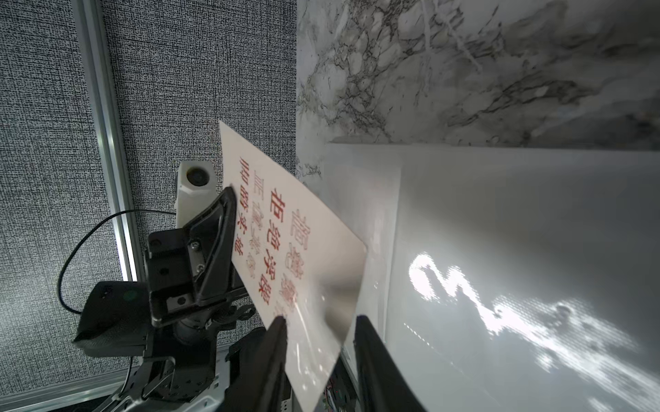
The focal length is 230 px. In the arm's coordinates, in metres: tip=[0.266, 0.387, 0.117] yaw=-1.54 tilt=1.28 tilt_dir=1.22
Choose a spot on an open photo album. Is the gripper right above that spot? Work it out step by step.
Open photo album: pixel (500, 249)
Where the gripper would land: (327, 330)
Gap right in the image ≈ 0.008 m
Gap up in the image ≈ 0.027 m
Image right, in the arm's axes = (cos(yaw), sin(yaw)) = (cos(-1.54), sin(-1.54)) = (0.031, -1.000)
Image up, in the arm's axes = (-sin(yaw), cos(yaw)) = (1.000, 0.031)
Move = gap right × image right + gap up × image up = 0.008 × (0.031, -1.000) + 0.027 × (1.000, 0.031) = (0.027, -0.007) m
Target = tip + move = (0.266, 0.387) + (0.027, -0.007) = (0.293, 0.380) m
Length of the move = √(0.027² + (-0.007)²) = 0.028 m
Lined up (within 0.02 m)? 0.028 ≥ 0.02, so no
